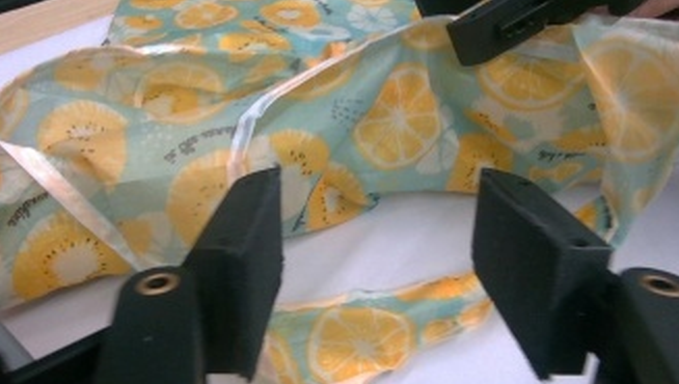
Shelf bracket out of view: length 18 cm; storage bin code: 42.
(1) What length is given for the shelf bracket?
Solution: 18 cm
(2) From the camera, how far is the spot at pixel (343, 183)? Use a full sentence.
Solution: As far as I can tell, the spot at pixel (343, 183) is 0.240 m from the camera.
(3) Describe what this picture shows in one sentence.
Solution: Black gripper fingers are in front of a thin, crumpled green material printed with yellow fruit slices, which lies on a white surface.
(4) Of the two, the spot at pixel (320, 9) and the spot at pixel (84, 167), which is closest to the camera? Use a full sentence.
Solution: Comparing the spot at pixel (320, 9) with the spot at pixel (84, 167), the nearer to the camera is the spot at pixel (84, 167).
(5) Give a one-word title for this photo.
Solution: Fruit
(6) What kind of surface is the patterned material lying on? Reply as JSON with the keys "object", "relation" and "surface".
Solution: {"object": "patterned material", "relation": "on", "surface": "white surface"}
